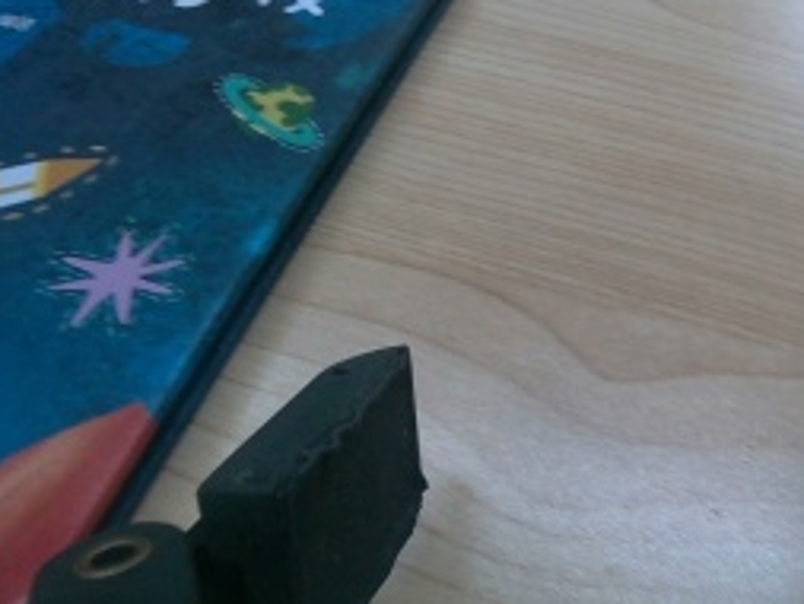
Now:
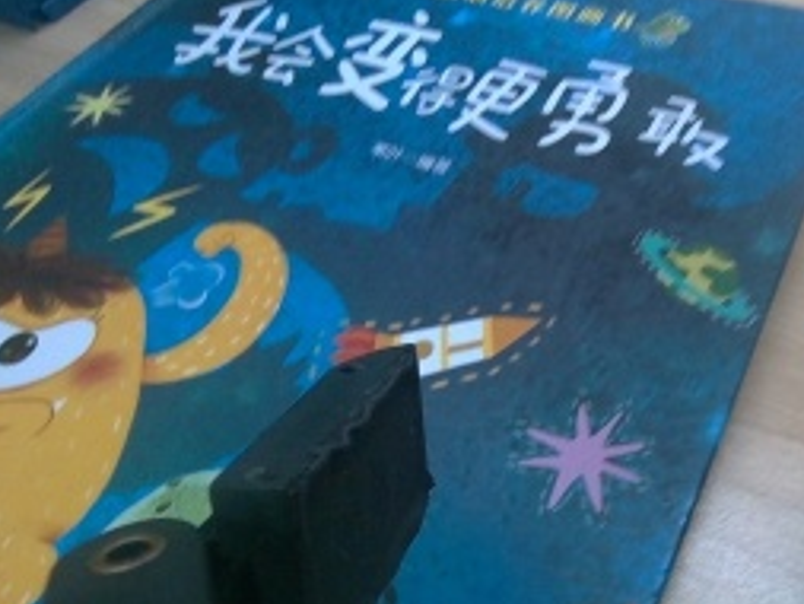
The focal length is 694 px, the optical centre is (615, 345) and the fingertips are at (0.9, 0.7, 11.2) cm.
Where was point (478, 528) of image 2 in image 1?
out of view
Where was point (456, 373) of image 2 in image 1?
out of view
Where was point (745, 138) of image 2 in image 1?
out of view
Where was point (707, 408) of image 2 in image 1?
[254, 223]
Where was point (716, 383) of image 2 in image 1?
[269, 200]
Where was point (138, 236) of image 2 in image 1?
out of view
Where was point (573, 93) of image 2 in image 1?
out of view
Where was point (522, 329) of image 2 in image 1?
[79, 169]
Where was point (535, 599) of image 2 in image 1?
[37, 407]
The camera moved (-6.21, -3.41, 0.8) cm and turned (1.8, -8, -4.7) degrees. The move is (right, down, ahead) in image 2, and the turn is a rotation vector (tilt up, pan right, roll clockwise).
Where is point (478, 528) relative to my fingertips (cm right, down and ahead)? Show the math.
Same point in image 1: out of view, so can't triangulate
Depth by eye ≈ 12.6 cm
Right of the camera = (x − centre x) × depth / focal length = (478 − 615) × 12.6 / 694 = -2.5 cm
Down from the camera = (y − centre y) × depth / focal length = (528 − 345) × 12.6 / 694 = 3.3 cm
From the fingertips = (right, down, depth) − fingertips = (-2.5, 3.3, 12.6) − (0.9, 0.7, 11.2) = (-3.4, 2.6, 1.4) cm
Between the fingers? no
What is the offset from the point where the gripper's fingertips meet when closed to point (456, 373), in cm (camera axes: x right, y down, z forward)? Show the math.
Same point in image 1: out of view, so can't triangulate
Depth by eye ≈ 14.3 cm
Right of the camera = (x − centre x) × depth / focal length = (456 − 615) × 14.3 / 694 = -3.3 cm
Down from the camera = (y − centre y) × depth / focal length = (373 − 345) × 14.3 / 694 = 0.6 cm
From the fingertips = (right, down, depth) − fingertips = (-3.3, 0.6, 14.3) − (0.9, 0.7, 11.2) = (-4.2, -0.1, 3.1) cm
Between the fingers? no
